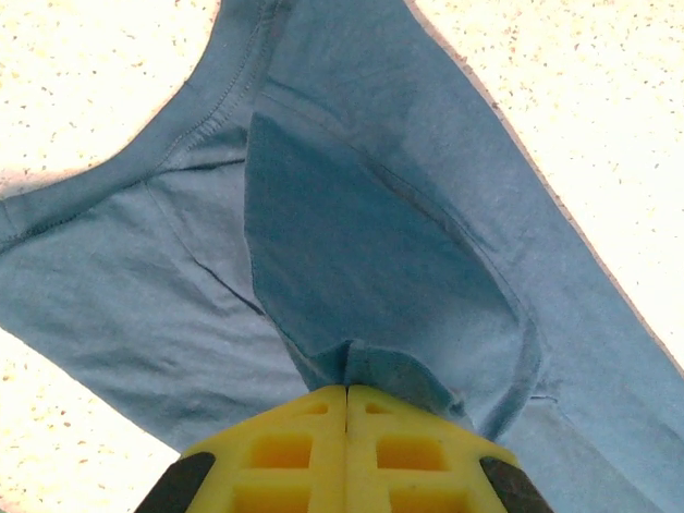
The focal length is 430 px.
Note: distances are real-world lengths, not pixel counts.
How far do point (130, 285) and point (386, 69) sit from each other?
0.170 meters

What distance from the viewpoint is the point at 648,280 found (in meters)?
0.271

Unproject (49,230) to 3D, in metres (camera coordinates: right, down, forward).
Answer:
(-0.141, -0.013, 0.201)

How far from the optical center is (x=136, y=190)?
8.11 inches

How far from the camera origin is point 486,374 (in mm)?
252

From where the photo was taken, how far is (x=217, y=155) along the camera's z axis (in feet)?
0.692

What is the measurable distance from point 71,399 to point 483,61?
0.936 ft

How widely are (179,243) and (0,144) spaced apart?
92 mm

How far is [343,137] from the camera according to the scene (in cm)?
22.1

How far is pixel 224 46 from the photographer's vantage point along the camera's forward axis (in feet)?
0.664

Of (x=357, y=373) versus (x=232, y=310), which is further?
(x=232, y=310)

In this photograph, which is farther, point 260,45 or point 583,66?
point 583,66

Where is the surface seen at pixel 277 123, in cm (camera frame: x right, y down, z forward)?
(-3.3, -6.7, 21.4)

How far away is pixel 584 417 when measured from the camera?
27.8 centimetres

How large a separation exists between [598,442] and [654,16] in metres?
0.267

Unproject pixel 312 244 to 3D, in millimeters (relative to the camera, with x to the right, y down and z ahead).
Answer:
(-15, -6, 219)

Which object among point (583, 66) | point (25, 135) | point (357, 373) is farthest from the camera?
point (583, 66)

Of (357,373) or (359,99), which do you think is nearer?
(357,373)

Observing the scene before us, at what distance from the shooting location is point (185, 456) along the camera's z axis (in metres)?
0.063

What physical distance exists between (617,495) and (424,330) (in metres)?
0.204

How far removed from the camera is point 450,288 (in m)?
0.238

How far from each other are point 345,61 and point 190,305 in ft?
0.483

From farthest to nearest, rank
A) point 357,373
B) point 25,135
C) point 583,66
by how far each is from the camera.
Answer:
point 583,66, point 25,135, point 357,373
